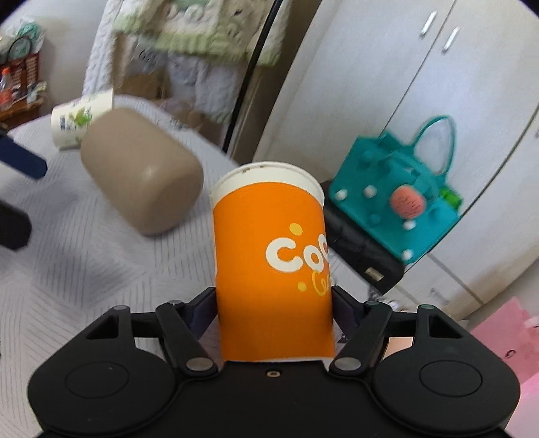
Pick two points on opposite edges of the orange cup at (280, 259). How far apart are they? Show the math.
Real span ≈ 6.0 cm
Edge pixels: (216, 264), (327, 257)
Apparent span = √((327 - 216)² + (264 - 257)²) = 111 px
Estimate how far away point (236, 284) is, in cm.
11.6
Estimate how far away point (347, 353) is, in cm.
6.0
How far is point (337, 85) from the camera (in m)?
0.626
